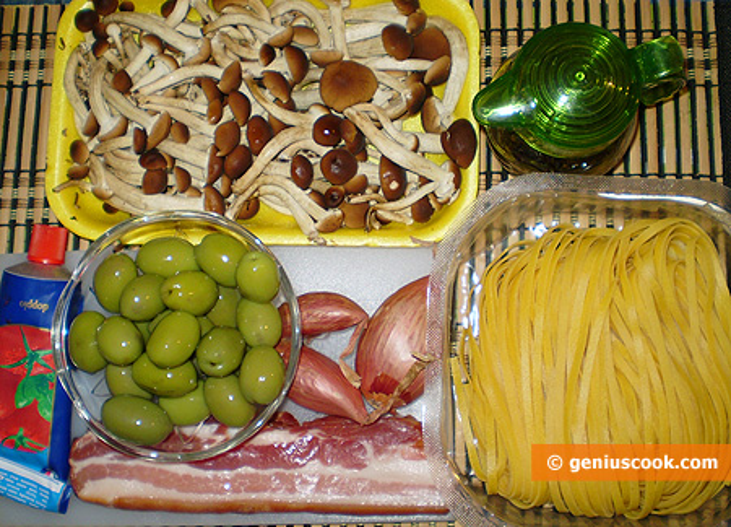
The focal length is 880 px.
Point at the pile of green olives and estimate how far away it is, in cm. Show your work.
Pixel: (182, 335)
Endpoints: (101, 412), (276, 269)
Span in the image = √((276 - 101)² + (412 - 269)²) = 226 px
Actual span ≈ 9.9 cm
Distance = focal length × actual span / span in the image = 880 × 9.9 / 226 = 38.5 cm
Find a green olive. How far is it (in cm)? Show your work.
Pixel: (135, 418)
Endpoints: (103, 407), (171, 431)
Span in the image = √((171 - 103)² + (431 - 407)²) = 72 px
Actual span ≈ 3.2 cm
Distance = focal length × actual span / span in the image = 880 × 3.2 / 72 = 39.1 cm
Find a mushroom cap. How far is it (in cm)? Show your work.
Pixel: (346, 85)
Endpoints: (320, 90), (377, 80)
Span in the image = √((377 - 320)² + (90 - 80)²) = 58 px
Actual span ≈ 2.8 cm
Distance = focal length × actual span / span in the image = 880 × 2.8 / 58 = 42.5 cm
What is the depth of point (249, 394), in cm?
37.9
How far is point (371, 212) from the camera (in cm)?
43.2
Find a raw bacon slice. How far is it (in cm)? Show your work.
Pixel: (273, 472)
Endpoints: (72, 482), (426, 466)
Span in the image = √((426 - 72)² + (482 - 466)²) = 354 px
Actual span ≈ 16.8 cm
Distance = focal length × actual span / span in the image = 880 × 16.8 / 354 = 41.8 cm
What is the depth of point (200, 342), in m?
0.384
